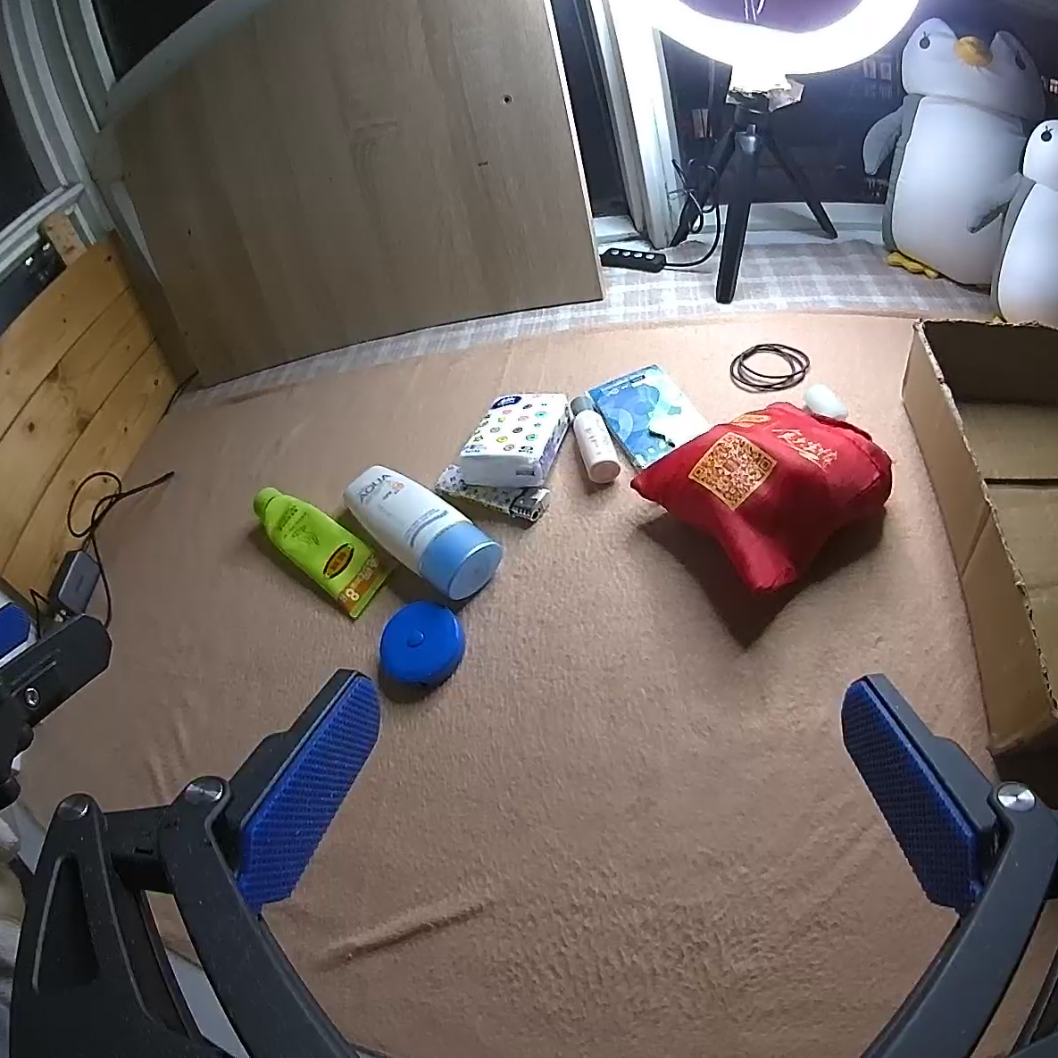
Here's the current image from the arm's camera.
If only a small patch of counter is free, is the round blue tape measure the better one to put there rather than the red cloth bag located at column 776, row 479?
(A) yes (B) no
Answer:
A
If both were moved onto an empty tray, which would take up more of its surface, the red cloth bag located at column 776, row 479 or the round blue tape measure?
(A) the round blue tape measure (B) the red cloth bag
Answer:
B
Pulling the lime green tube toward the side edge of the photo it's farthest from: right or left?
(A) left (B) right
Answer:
B
